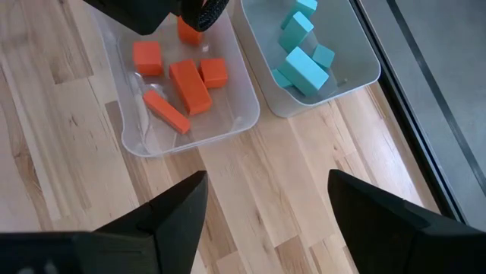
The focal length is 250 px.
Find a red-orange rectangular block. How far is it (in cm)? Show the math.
Position in the image: (191, 88)
Edge pixels: (178, 62), (202, 111)
Size in the image = √((202 - 178)² + (111 - 62)²) = 55 px
Actual size ≈ 6.6 cm
Distance from the camera = focal length · actual size / size in the image = 250 · 6.6 / 55 = 30.0 cm
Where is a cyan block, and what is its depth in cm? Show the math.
Position in the image: (299, 68)
Edge pixels: (287, 57), (319, 88)
Size in the image = √((319 - 287)² + (88 - 57)²) = 45 px
Actual size ≈ 6.0 cm
Distance from the camera = focal length · actual size / size in the image = 250 · 6.0 / 45 = 33.3 cm
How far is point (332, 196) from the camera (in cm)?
10.0
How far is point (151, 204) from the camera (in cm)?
7.2
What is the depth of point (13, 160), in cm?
26.9
